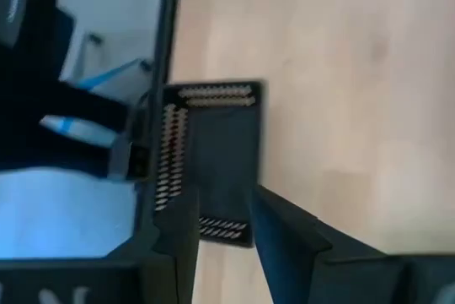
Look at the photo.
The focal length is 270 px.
how far forward must the claw go to be level with the black basket at (x=214, y=160)
1. 44.1 cm
2. 95.9 cm
3. 20.3 cm
4. 9.3 cm
3.
